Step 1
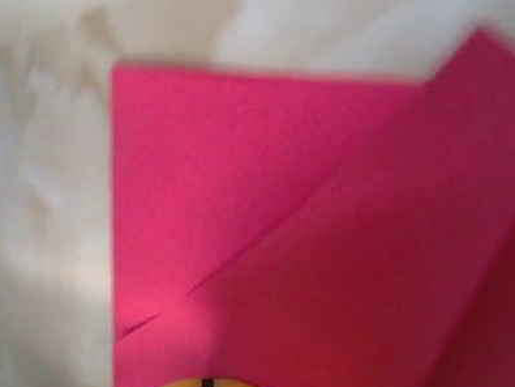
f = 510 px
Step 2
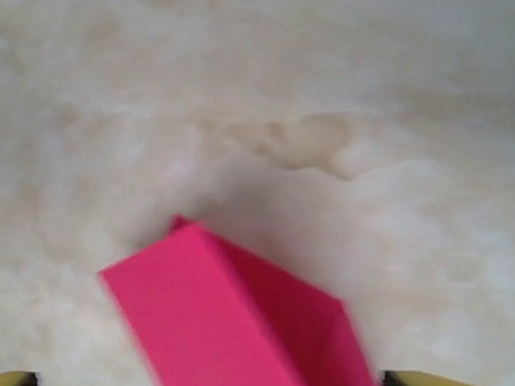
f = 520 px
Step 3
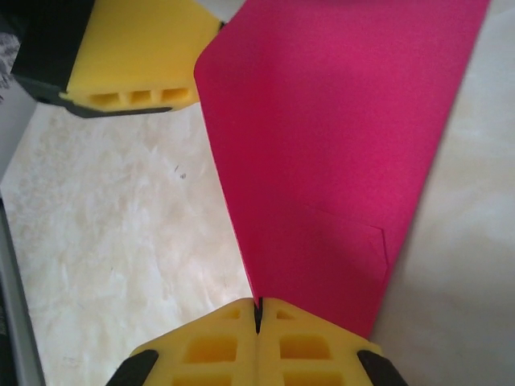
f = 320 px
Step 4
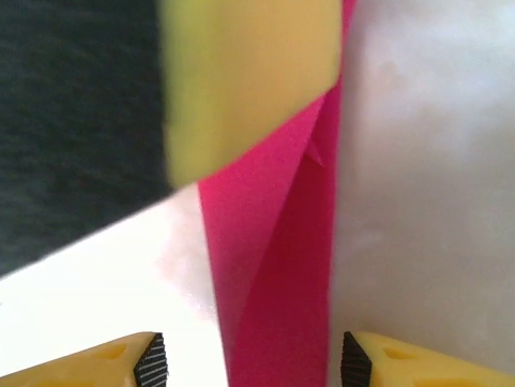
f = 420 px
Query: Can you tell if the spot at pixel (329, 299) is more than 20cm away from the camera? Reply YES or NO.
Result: NO.
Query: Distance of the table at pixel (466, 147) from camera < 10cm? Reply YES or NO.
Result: YES.
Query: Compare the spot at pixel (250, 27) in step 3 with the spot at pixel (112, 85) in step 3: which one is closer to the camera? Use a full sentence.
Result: Comparing the spot at pixel (250, 27) in step 3 and the spot at pixel (112, 85) in step 3, the smaller distance from the camera belongs to the spot at pixel (112, 85) in step 3.
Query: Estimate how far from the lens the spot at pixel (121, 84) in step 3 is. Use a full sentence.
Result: Measured from the camera, the spot at pixel (121, 84) in step 3 is 10.3cm away.
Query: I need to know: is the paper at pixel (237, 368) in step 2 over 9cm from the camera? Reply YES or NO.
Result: YES.
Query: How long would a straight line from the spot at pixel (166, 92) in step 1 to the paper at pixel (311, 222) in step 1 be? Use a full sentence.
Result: The distance from the spot at pixel (166, 92) in step 1 to the paper at pixel (311, 222) in step 1 is 3.5cm.
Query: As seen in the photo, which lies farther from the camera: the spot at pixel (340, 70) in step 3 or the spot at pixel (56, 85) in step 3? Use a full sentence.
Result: Out of the spot at pixel (340, 70) in step 3 and the spot at pixel (56, 85) in step 3, the one further from the camera is the spot at pixel (340, 70) in step 3.
